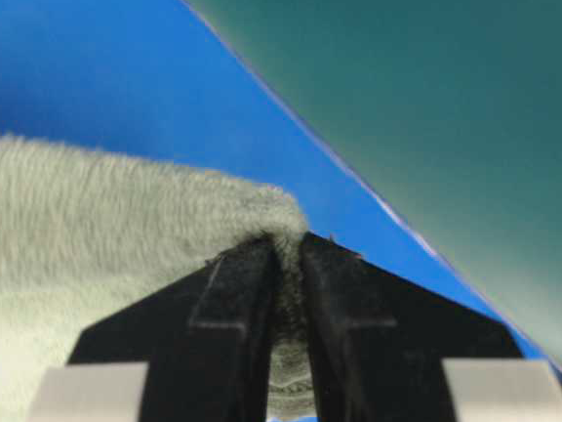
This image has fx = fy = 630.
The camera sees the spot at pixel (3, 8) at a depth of 31.9 centimetres.
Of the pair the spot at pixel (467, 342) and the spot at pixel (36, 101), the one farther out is the spot at pixel (36, 101).
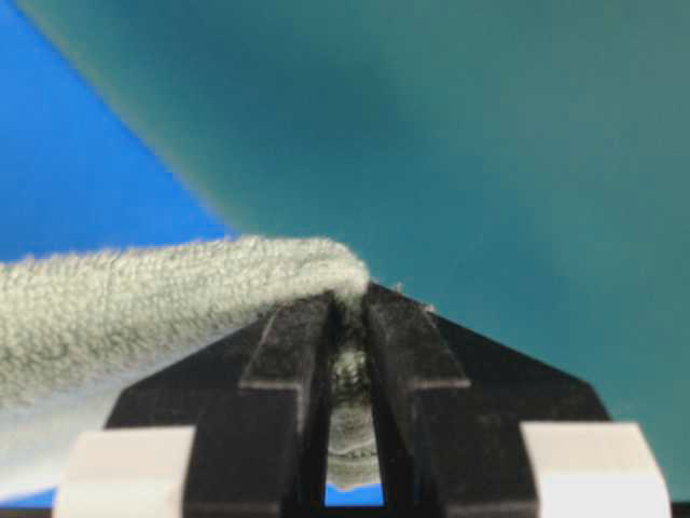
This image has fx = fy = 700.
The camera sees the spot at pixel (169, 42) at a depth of 39.8 centimetres.
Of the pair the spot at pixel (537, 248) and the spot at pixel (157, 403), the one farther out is the spot at pixel (537, 248).
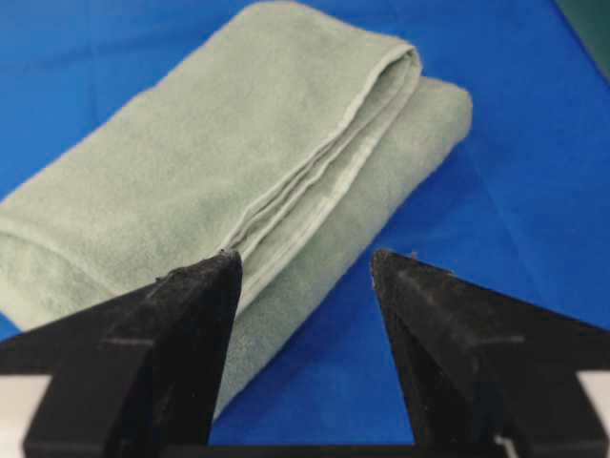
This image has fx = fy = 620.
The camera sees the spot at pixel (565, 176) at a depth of 45.5 centimetres.
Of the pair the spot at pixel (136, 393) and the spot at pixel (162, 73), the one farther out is the spot at pixel (162, 73).
